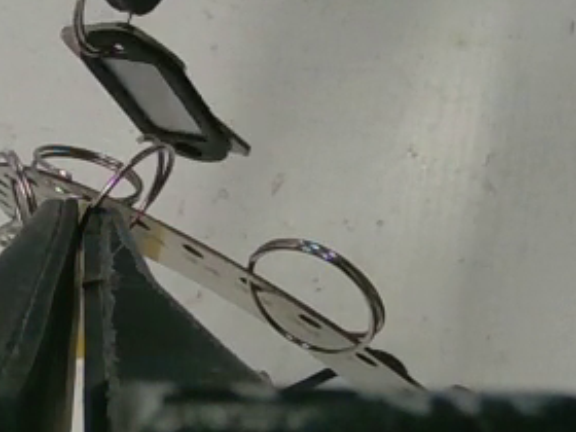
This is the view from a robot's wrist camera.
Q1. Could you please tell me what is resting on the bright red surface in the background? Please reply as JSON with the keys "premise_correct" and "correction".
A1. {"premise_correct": false, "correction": "The background surface is not bright red; it is a pale greyish white."}

Q2. Depth comparison between the spot at (433,252) and the spot @ (155,91): which is farther?
A2. the spot at (433,252)

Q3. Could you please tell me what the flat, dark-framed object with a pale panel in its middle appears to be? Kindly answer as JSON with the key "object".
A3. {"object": "a key tag or label holder"}

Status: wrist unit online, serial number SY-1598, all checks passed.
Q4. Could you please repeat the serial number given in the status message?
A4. SY-1598

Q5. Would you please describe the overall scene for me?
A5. This is a close-up view of a pale, slightly marked surface, with dark gripper fingers at the lower left. A light-coloured strip with slots runs diagonally across the scene and has metal rings looped through it. A dark-framed tag with a pale panel lies near the top left.

